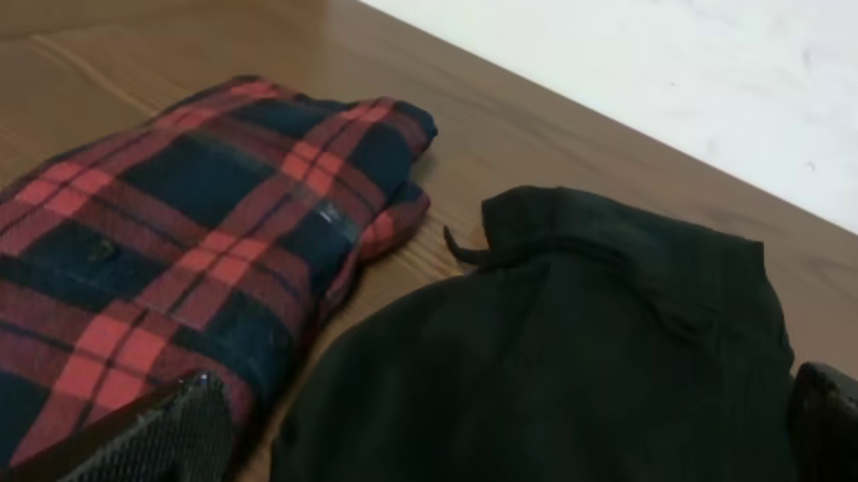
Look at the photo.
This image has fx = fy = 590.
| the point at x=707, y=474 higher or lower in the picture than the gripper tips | lower |
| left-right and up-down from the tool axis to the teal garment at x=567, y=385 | 0.031 metres to the right / 0.113 metres down |
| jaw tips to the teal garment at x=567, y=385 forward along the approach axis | 0.118 metres |
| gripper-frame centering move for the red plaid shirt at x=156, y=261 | 0.138 metres to the left / 0.059 metres down |
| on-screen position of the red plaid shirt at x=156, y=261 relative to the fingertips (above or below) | above |
